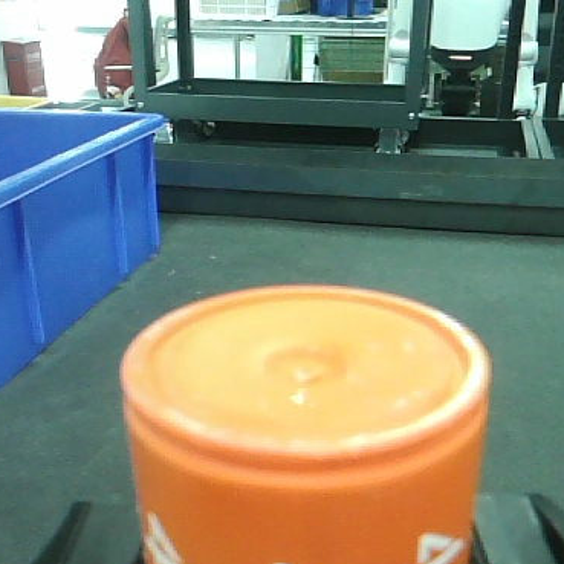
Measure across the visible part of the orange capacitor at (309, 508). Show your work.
Real size ≈ 3.9 cm
Edge pixels: (139, 508), (474, 508)
Size in pixels = 474 − 139 = 335 px
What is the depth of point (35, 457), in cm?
57.1
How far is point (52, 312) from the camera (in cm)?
73.3
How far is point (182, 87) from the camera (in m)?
2.031
